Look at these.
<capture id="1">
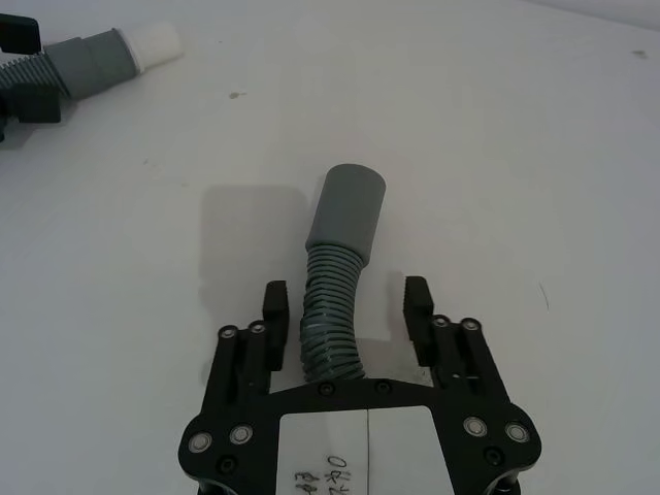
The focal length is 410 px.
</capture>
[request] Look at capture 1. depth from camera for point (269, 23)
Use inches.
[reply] 10.3 in.
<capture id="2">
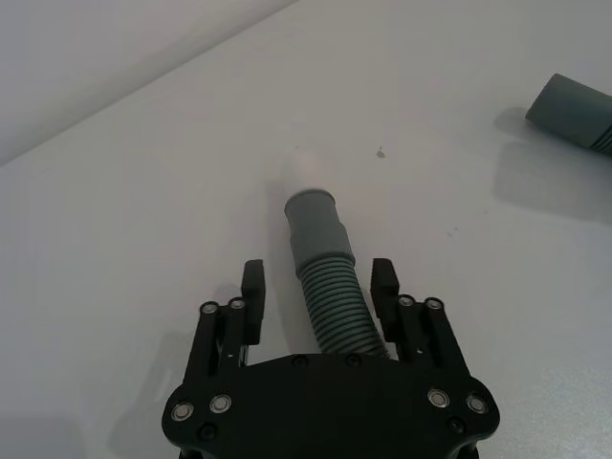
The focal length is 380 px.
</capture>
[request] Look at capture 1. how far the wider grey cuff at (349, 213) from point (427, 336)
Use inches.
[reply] 2.4 in.
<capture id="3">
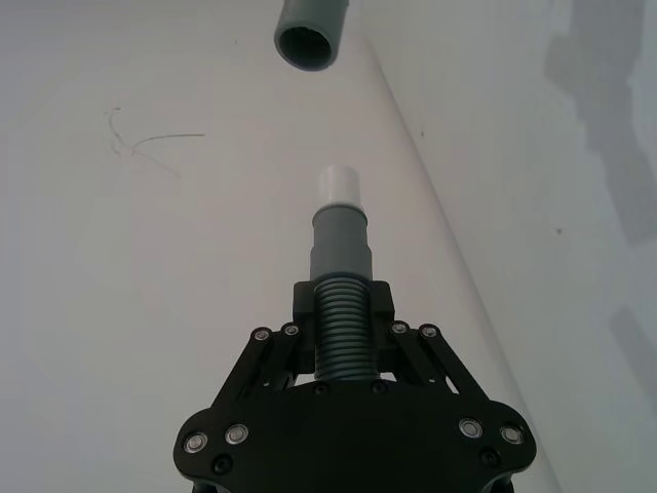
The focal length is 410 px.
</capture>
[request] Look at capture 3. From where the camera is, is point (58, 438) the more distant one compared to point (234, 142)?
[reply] No.
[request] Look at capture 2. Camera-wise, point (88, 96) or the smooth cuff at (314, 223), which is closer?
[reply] The smooth cuff at (314, 223).
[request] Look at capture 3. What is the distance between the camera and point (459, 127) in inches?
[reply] 16.1 in.
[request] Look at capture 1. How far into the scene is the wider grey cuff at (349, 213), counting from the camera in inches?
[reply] 6.9 in.
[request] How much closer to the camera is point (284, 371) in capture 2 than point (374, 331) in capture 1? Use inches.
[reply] 2.9 in.
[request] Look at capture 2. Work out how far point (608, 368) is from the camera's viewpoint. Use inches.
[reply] 6.2 in.
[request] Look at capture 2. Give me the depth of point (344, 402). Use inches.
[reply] 3.7 in.
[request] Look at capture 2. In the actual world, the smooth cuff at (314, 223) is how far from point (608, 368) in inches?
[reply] 5.5 in.
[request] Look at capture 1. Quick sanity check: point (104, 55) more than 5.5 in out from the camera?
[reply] Yes.
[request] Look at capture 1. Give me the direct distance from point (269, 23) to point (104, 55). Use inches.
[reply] 4.1 in.
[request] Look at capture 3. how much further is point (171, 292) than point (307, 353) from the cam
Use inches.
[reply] 13.0 in.
